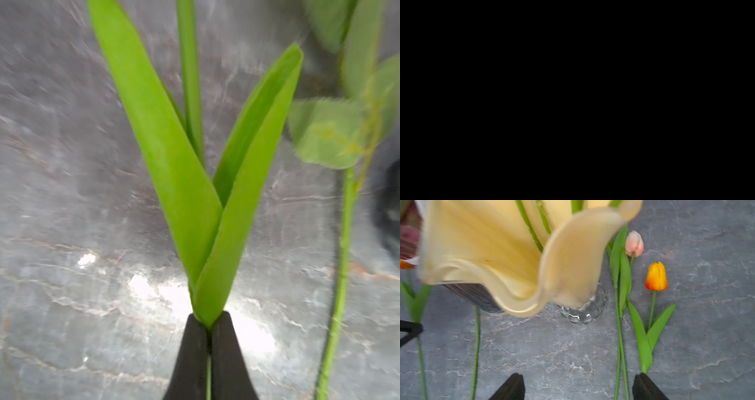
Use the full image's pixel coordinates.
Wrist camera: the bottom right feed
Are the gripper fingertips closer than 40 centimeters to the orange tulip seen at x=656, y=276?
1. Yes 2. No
1.
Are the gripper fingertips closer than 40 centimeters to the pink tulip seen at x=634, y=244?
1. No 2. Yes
2.
